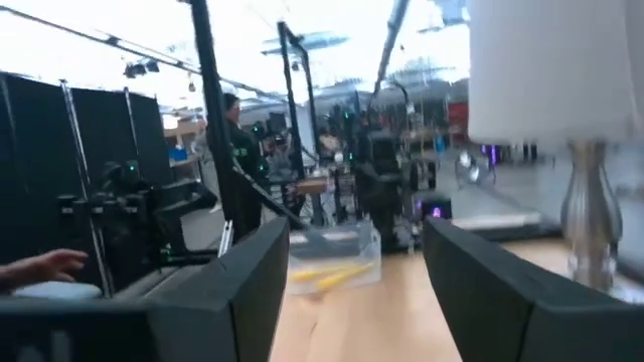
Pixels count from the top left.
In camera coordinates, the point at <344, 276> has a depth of 581 millimeters.
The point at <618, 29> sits 271 millimeters from the camera.
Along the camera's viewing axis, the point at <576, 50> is 294 millimeters out.
